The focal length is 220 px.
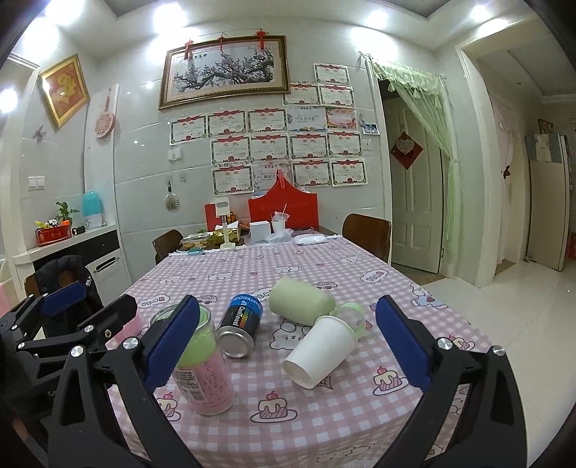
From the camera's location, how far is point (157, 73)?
3.873ft

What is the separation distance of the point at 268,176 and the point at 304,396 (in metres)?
1.391

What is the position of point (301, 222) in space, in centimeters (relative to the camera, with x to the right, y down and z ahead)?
(9.2, -7.7, 135.1)

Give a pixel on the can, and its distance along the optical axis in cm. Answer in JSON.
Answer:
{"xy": [239, 325], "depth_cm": 30.3}

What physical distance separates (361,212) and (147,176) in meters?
1.618

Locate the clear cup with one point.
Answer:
(203,367)

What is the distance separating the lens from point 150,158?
133.0 cm

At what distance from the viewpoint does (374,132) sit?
150.1 cm

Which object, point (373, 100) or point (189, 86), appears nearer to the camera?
point (189, 86)

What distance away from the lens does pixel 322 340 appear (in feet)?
0.851

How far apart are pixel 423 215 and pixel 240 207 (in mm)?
1910

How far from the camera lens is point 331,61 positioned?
1339 millimetres

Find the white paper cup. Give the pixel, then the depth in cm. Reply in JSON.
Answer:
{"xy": [319, 351], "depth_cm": 24.6}

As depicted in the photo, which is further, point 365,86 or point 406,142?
point 406,142

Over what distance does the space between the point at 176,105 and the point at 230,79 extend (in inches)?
17.17

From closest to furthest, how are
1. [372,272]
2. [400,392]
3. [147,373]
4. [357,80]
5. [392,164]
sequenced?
[147,373] < [400,392] < [372,272] < [357,80] < [392,164]

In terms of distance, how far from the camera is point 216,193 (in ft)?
4.755

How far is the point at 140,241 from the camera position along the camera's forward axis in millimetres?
1433

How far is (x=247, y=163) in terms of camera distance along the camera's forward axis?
1440 millimetres

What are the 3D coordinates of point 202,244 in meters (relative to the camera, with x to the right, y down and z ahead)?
(-0.409, 0.045, 1.041)
